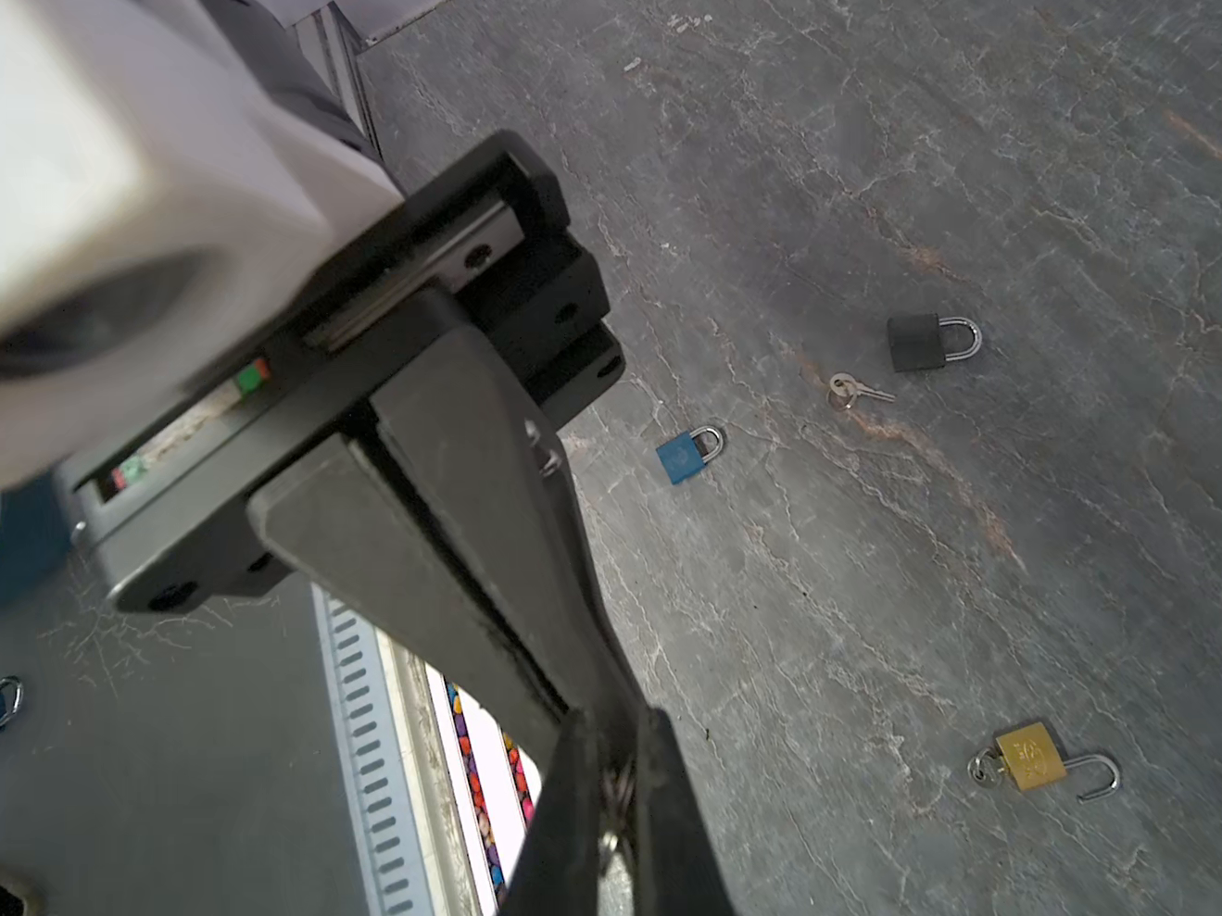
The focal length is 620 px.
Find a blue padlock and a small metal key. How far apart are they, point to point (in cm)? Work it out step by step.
Blue padlock: at (682, 453), depth ≈ 40.6 cm
Small metal key: at (842, 387), depth ≈ 39.8 cm
Offset across the image ≈ 10.9 cm
Depth offset = 40.6 − 39.8 = 0.8 cm
Total distance = √(offset across the image² + depth offset²) = √(10.9² + 0.8²) = 10.9 cm
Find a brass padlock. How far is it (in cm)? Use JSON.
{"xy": [1021, 754], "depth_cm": 31.9}
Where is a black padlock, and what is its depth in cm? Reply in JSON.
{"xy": [916, 333], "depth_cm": 38.9}
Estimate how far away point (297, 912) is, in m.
0.398
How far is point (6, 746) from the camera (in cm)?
48.6
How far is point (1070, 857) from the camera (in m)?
0.311
